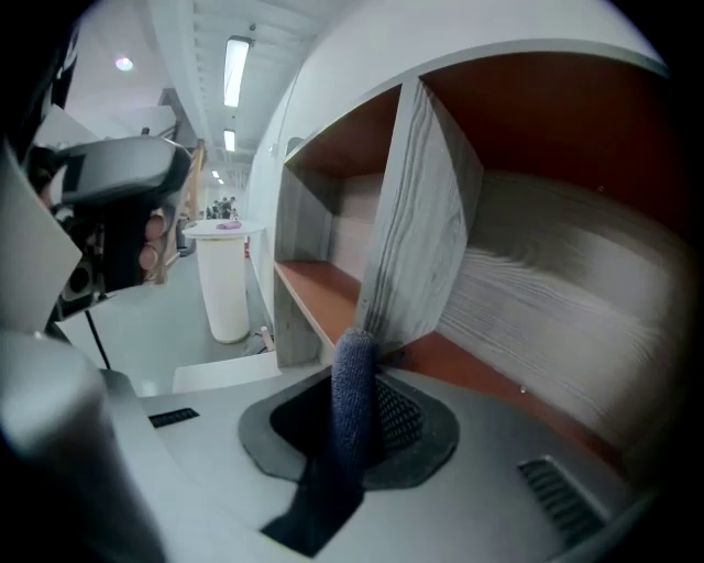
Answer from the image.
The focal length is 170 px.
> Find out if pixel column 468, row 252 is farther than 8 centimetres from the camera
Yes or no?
Yes
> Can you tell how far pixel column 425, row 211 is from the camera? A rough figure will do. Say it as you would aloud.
Ten centimetres
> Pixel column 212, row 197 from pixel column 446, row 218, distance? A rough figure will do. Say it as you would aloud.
Five hundred eighteen centimetres
